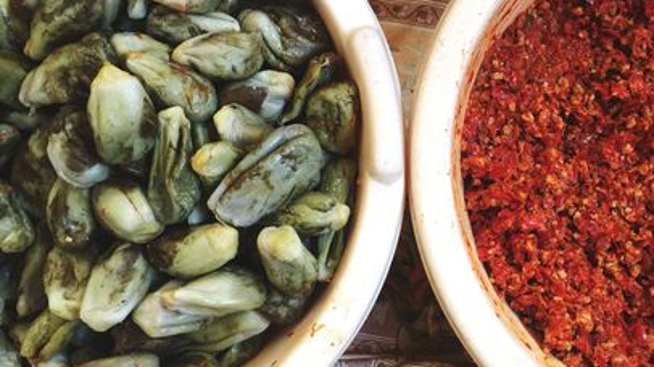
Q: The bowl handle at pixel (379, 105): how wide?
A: 0.9in
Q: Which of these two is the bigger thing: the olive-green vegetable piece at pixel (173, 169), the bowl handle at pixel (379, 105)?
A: the bowl handle
